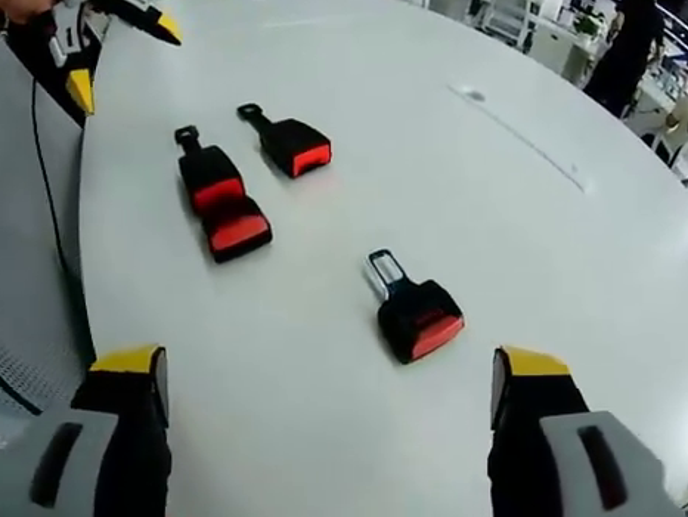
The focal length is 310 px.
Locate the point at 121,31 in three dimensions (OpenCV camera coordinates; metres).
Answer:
(-0.767, -0.769, 0.660)

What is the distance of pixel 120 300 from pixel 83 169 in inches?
8.61

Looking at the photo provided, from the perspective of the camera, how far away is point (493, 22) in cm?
280.5

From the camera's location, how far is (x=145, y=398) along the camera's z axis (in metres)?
0.071

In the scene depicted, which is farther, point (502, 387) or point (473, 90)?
point (473, 90)

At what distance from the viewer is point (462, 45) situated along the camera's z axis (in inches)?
30.13

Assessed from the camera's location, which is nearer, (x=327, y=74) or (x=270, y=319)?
(x=270, y=319)

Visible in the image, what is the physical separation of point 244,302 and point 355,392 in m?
0.106

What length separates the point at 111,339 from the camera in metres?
0.188

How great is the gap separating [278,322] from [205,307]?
5.7 cm

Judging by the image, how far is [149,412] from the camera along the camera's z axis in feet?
0.231

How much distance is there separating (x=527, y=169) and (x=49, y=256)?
61.6 centimetres

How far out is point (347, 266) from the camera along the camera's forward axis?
0.262 metres

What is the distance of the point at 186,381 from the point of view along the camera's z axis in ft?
0.612

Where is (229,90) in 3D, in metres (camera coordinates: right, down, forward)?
(-0.178, -0.261, 0.416)

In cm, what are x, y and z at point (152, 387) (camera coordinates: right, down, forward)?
(-5.7, 4.2, 7.8)

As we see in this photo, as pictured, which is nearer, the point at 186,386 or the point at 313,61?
the point at 186,386

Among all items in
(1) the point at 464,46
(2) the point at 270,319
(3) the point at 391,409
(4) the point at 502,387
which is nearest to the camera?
(4) the point at 502,387

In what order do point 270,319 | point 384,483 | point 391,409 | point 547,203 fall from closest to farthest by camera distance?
point 384,483, point 391,409, point 270,319, point 547,203

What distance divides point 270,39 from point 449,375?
735mm

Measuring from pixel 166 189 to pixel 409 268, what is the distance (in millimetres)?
254

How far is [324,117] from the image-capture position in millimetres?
392

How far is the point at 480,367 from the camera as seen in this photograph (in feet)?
0.734
